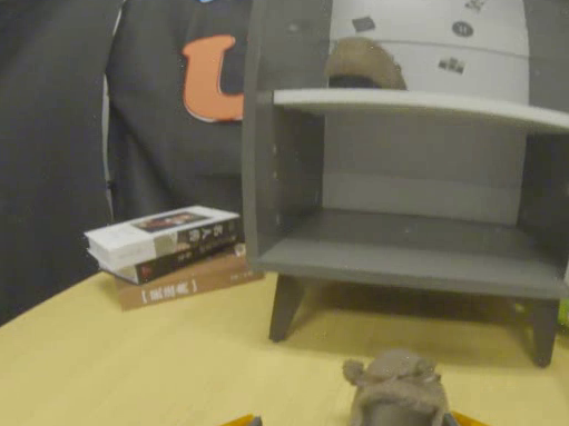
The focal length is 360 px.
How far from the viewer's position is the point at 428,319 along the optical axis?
0.478 m

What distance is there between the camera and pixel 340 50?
0.412 m

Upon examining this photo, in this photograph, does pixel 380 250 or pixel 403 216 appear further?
pixel 403 216

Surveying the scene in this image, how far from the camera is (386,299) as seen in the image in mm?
554

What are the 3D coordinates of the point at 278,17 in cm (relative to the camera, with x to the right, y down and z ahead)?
(-2.2, -29.4, 39.5)

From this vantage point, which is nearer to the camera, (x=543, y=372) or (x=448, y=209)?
(x=543, y=372)

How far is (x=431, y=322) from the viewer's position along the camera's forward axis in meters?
0.469

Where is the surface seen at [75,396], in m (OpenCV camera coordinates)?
(-0.261, 0.220, 0.312)

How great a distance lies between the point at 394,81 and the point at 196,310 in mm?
477

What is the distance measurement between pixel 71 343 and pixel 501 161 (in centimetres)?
77.6

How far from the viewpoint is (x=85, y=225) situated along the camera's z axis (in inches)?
35.06

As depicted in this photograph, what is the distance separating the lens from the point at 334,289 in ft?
1.977

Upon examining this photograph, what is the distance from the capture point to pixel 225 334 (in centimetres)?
46.6

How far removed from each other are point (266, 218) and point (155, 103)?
0.699 meters

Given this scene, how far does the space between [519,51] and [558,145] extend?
0.898ft

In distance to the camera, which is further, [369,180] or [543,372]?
[369,180]

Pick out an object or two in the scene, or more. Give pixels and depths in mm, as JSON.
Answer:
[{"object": "shoe cabinet", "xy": [404, 255], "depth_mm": 409}, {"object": "pale wood-grain table", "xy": [92, 377], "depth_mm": 355}]

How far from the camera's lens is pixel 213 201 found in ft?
2.989
